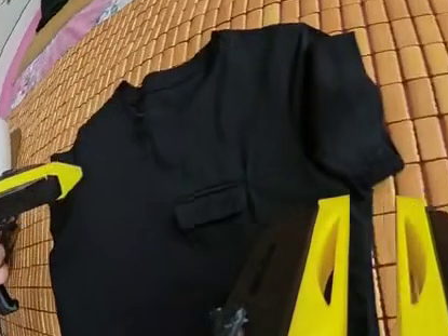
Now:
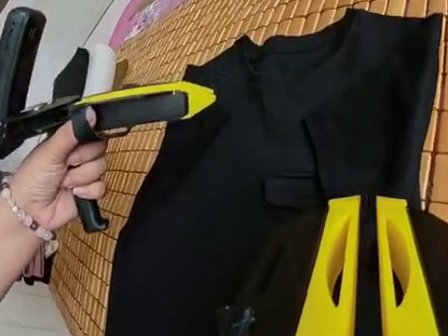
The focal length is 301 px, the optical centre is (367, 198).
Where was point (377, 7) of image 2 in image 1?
[253, 17]
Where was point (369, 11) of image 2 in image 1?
[240, 26]
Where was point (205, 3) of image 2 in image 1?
[85, 51]
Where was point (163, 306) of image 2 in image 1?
out of view
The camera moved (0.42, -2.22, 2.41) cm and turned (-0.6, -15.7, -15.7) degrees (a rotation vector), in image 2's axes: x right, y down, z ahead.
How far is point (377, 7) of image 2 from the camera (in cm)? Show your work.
Same point in image 1: (253, 17)
Lens distortion: too large to triangulate
Estimated depth ≈ 33.4 cm
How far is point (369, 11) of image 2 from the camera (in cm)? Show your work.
Same point in image 1: (240, 26)
Lens distortion: too large to triangulate
Estimated depth ≈ 33.6 cm
